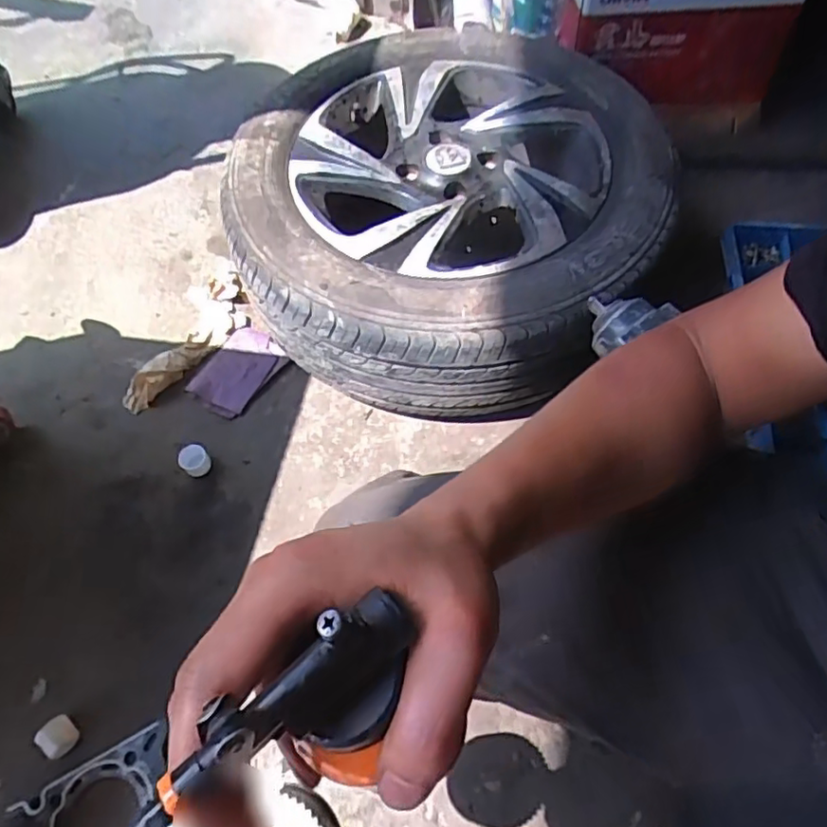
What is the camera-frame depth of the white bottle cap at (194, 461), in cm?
83.7
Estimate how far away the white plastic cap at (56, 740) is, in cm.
68.2
